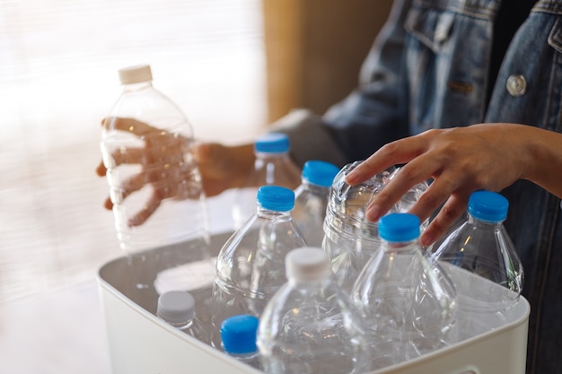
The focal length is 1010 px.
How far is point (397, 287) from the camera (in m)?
0.742
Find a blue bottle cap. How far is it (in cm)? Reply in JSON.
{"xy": [487, 206], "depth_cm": 74.6}
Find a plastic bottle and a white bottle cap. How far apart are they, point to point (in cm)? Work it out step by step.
Plastic bottle: at (153, 178), depth: about 101.1 cm
White bottle cap: at (307, 265), depth: about 65.2 cm
Difference across the image: about 15.6 cm
Depth difference = 101.1 - 65.2 = 35.9 cm
Distance = sqrt(difference across the image^2 + depth difference^2) = sqrt(15.6^2 + 35.9^2) = 39.1 cm
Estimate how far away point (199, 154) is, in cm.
105.1
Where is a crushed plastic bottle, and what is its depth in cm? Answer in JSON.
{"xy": [403, 296], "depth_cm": 74.8}
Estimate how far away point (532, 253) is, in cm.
102.5
